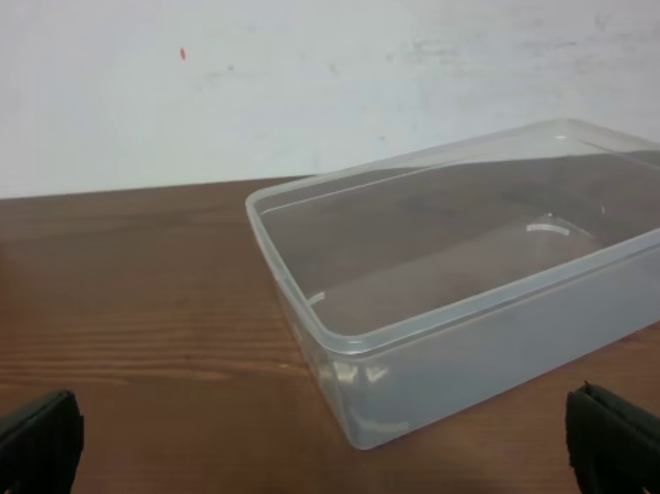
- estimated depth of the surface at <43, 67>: 22.3 inches.
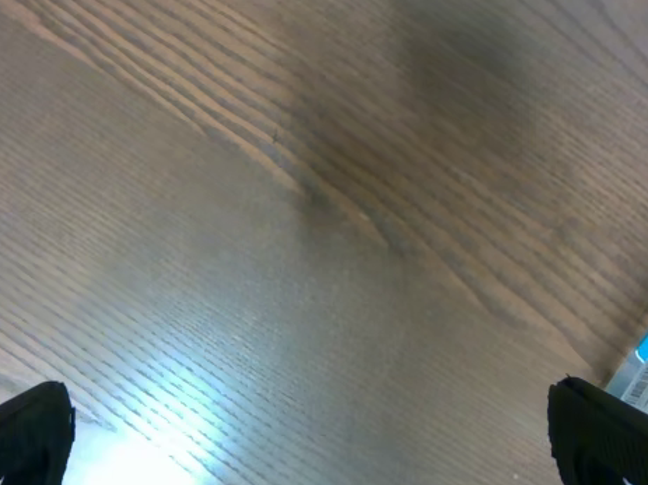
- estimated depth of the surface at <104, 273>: 11.0 inches.
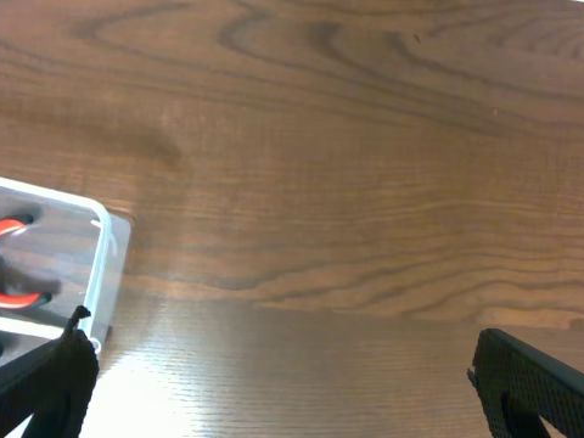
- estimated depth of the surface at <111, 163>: 14.5 inches.
